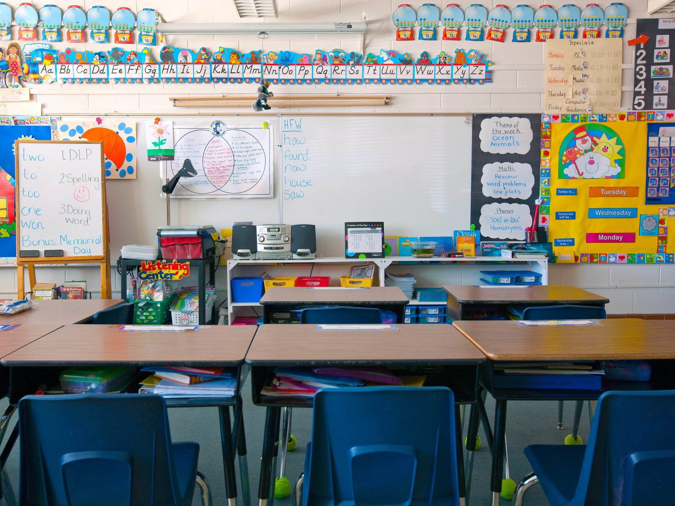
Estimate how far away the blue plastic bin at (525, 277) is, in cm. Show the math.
Edge pixels: (512, 273), (541, 273)
True span ≈ 25.8 cm
Span in pixels = 541 - 512 = 29 px
Focal length ≈ 450 px
Depth = focal length * true span / span in pixels = 450 * 25.8 / 29 = 400.3 cm
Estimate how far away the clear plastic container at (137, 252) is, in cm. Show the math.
Edge pixels: (120, 250), (158, 254)
True span ≈ 31.3 cm
Span in pixels = sqrt((158 - 120)^2 + (254 - 250)^2) = 38 px
Depth = focal length * true span / span in pixels = 450 * 31.3 / 38 = 370.7 cm
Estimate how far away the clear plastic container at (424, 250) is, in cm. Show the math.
Edge pixels: (409, 244), (436, 244)
True span ≈ 23.4 cm
Span in pixels = 436 - 409 = 27 px
Depth = focal length * true span / span in pixels = 450 * 23.4 / 27 = 390.0 cm
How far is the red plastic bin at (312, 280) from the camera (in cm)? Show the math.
Edge pixels: (295, 281), (329, 281)
True span ≈ 28.8 cm
Span in pixels = 329 - 295 = 34 px
Depth = focal length * true span / span in pixels = 450 * 28.8 / 34 = 381.2 cm
